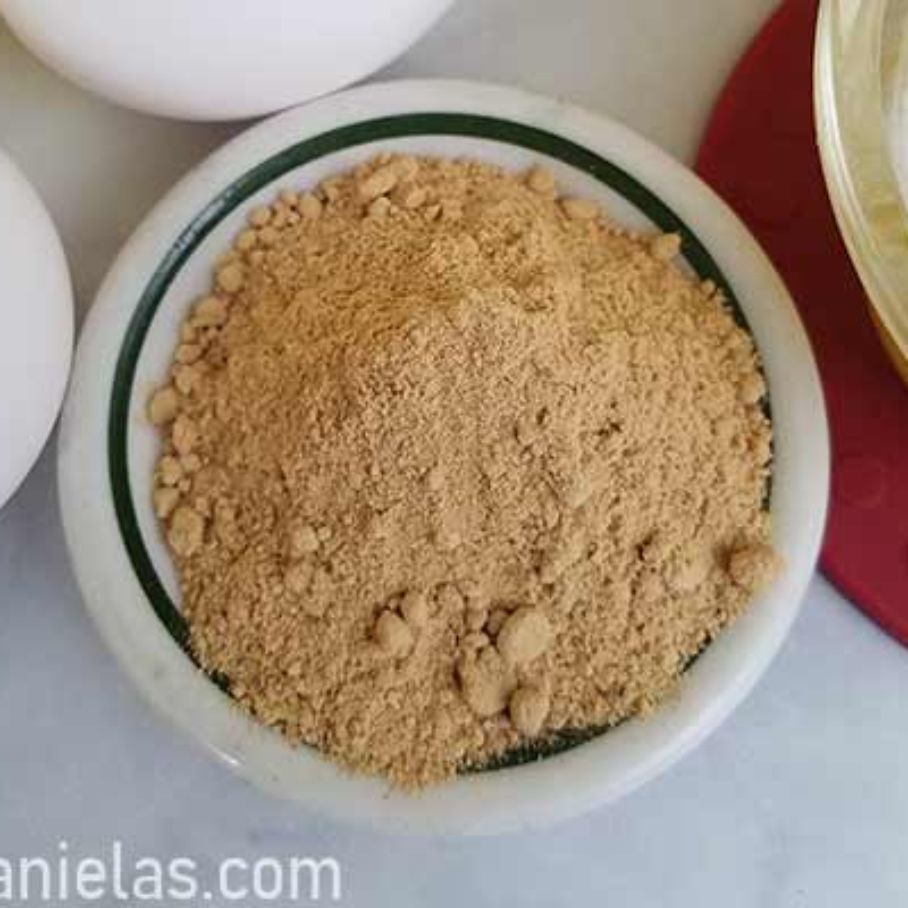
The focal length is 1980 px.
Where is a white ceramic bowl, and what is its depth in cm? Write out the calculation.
Location: (189, 266)
Endpoints: (66, 416), (822, 464)
Span in the image = √((822 - 66)² + (464 - 416)²) = 758 px
Real span ≈ 8.5 cm
Depth = focal length × real span / span in the image = 1980 × 8.5 / 758 = 22.2 cm
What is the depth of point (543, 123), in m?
0.229
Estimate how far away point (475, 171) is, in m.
0.228
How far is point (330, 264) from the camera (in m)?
0.221
